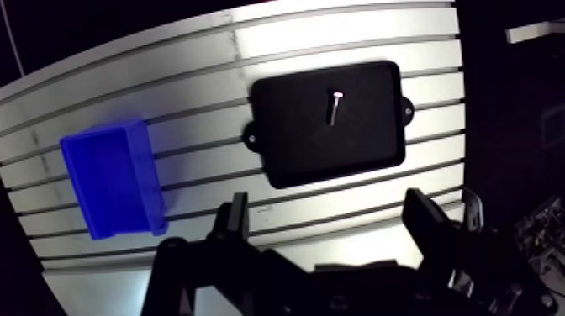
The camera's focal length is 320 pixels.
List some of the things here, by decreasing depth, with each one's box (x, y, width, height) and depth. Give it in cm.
- blue plastic bin: [60, 119, 108, 121], 43.7 cm
- black plastic tray: [244, 61, 170, 127], 42.8 cm

